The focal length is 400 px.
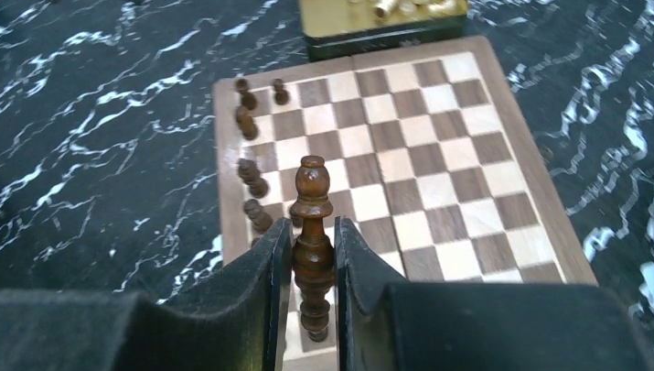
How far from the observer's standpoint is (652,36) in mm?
421

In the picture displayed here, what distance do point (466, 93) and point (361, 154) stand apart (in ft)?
0.40

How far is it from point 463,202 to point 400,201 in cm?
5.3

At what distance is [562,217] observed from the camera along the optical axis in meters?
0.32

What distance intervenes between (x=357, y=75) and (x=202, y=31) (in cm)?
20.4

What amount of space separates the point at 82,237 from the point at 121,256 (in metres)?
0.04

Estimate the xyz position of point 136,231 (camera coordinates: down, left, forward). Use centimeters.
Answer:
(4.2, 17.7, 37.1)

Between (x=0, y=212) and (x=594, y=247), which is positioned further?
(x=0, y=212)

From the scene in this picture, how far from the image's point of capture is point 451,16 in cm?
38.2

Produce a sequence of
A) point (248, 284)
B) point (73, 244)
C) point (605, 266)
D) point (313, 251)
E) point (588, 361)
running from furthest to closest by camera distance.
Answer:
point (73, 244)
point (605, 266)
point (313, 251)
point (248, 284)
point (588, 361)

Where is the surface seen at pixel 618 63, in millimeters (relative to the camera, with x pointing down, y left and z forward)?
(-129, -310, 410)

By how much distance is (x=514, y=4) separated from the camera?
452mm

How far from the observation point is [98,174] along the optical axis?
1.306 ft

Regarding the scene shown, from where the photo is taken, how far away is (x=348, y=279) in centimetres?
8.9

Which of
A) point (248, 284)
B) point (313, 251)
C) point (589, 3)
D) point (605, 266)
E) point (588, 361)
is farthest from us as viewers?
point (589, 3)

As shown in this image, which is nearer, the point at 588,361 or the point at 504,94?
the point at 588,361

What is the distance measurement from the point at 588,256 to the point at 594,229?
27mm

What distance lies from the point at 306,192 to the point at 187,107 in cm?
33.2

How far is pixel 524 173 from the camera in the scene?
1.118 feet

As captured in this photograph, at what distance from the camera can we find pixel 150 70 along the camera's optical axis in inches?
17.62

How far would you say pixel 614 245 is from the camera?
1.100 ft

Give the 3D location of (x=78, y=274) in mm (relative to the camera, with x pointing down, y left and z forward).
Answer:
(80, 223, 358)

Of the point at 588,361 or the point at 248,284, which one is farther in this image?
the point at 248,284
